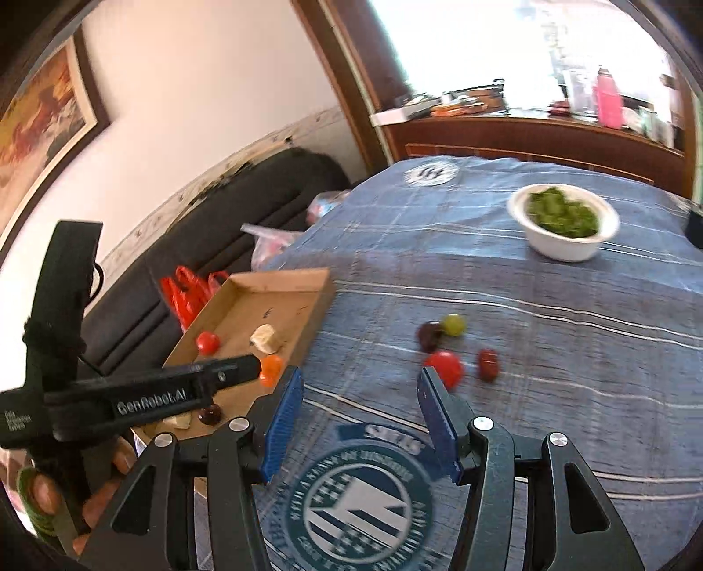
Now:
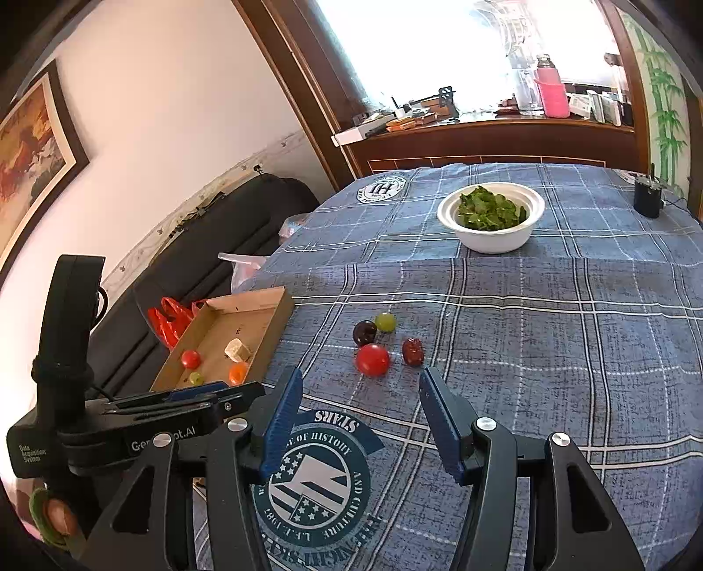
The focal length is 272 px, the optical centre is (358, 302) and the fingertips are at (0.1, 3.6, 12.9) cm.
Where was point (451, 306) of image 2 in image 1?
[525, 315]
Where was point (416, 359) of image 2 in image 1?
[492, 373]
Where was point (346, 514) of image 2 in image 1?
[402, 548]
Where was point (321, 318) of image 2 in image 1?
[370, 310]
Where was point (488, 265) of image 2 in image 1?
[559, 274]
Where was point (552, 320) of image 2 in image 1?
[623, 343]
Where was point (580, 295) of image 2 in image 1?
[646, 320]
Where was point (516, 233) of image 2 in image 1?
[591, 244]
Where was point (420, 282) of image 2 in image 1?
[488, 282]
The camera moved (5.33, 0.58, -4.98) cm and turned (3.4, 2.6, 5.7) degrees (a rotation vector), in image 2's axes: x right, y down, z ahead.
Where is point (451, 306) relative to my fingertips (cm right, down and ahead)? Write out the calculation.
Same point in image 1: (525, 315)
Lens distortion: too large to triangulate
Estimated depth ≈ 28.8 cm
Right of the camera ≈ 10.2 cm
Down from the camera ≈ 0.5 cm
From the fingertips = (right, down, depth) - fingertips = (10.2, 0.5, 28.8) - (0.1, 3.6, 12.9) = (10.1, -3.1, 15.9) cm
Would the fingertips close on that exact spot? no
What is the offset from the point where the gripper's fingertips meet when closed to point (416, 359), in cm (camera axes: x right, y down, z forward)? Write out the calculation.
Same point in image 1: (492, 373)
Lens distortion: too large to triangulate
Estimated depth ≈ 25.2 cm
Right of the camera ≈ 5.5 cm
Down from the camera ≈ 5.5 cm
From the fingertips = (right, down, depth) - fingertips = (5.5, 5.5, 25.2) - (0.1, 3.6, 12.9) = (5.4, 1.9, 12.3) cm
Would the fingertips close on that exact spot? no
